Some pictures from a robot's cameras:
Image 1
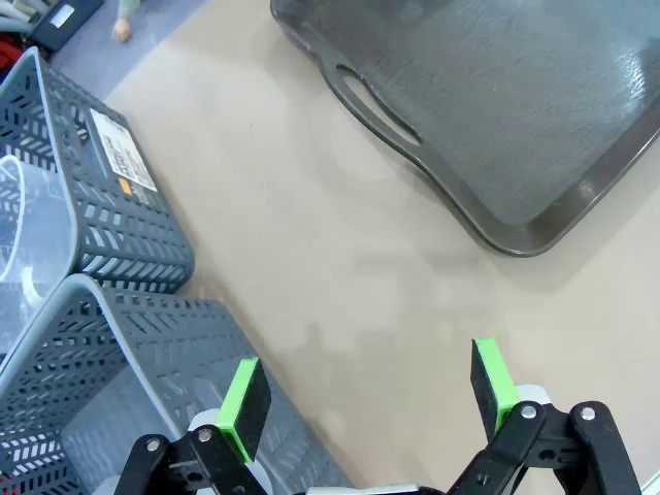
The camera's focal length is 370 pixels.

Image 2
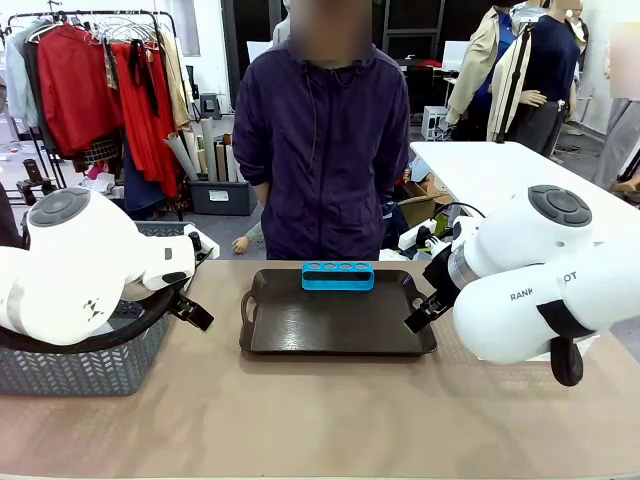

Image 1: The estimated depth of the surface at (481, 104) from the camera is 0.236 metres.
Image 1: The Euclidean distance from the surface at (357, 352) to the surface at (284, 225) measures 0.102 metres.
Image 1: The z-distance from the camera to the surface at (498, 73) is 0.234 metres.
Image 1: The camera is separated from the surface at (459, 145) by 0.238 metres.
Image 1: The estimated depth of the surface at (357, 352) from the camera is 0.245 metres.
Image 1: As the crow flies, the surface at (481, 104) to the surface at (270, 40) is 0.184 metres.
